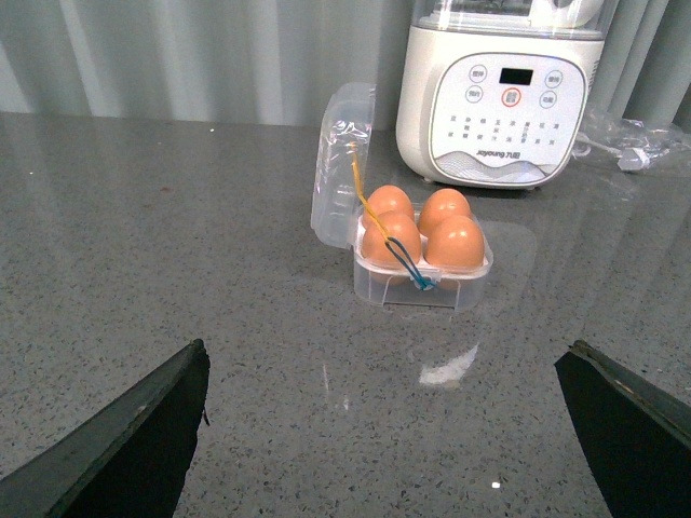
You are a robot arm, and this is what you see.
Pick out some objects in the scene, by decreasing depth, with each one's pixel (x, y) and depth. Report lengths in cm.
1. clear plastic bag: [604, 139]; 59.4 cm
2. white kitchen appliance: [495, 92]; 43.0 cm
3. brown egg: [390, 198]; 32.1 cm
4. brown egg: [443, 204]; 30.6 cm
5. brown egg: [398, 225]; 29.5 cm
6. brown egg: [457, 242]; 28.8 cm

